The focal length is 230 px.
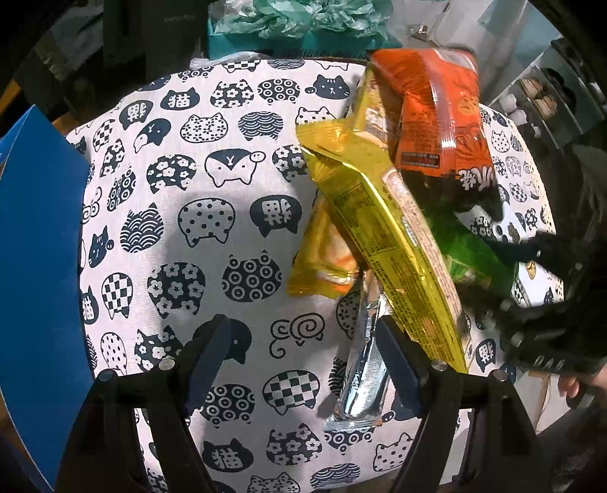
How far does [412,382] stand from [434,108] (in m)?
0.147

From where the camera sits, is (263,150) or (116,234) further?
(263,150)

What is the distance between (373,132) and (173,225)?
158 millimetres

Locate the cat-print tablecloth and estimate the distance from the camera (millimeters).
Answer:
(190, 190), 156 millimeters

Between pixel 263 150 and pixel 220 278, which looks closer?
pixel 220 278

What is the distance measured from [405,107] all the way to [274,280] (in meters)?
0.151

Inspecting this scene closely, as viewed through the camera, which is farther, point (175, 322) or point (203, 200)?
point (203, 200)

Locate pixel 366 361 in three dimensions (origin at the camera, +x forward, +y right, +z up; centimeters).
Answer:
(13.2, 4.1, -6.7)

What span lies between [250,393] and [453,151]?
205mm

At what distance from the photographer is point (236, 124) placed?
6.93 inches

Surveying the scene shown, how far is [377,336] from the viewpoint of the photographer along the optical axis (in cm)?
11.1

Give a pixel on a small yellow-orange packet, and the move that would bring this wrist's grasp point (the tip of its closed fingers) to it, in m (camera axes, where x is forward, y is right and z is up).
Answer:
(322, 261), offset (0.009, 0.012, 0.031)

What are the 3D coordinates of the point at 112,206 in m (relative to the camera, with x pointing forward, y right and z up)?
(0.144, -0.160, 0.042)

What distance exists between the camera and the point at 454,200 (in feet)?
0.396

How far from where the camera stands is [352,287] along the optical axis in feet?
0.527

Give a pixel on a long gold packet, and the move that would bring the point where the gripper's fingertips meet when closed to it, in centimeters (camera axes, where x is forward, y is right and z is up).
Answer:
(390, 227), offset (-2.3, 4.4, 4.9)

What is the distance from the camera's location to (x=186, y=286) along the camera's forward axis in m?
0.143

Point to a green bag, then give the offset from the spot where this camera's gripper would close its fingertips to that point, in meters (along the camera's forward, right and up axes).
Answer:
(474, 257), offset (0.004, 0.125, 0.033)

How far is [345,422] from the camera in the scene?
0.130 metres

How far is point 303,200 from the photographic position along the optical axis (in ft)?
0.590

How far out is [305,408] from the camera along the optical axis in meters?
0.144

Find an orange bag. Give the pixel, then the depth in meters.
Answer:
[436,113], 0.104 meters

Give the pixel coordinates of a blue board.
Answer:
(38, 246)
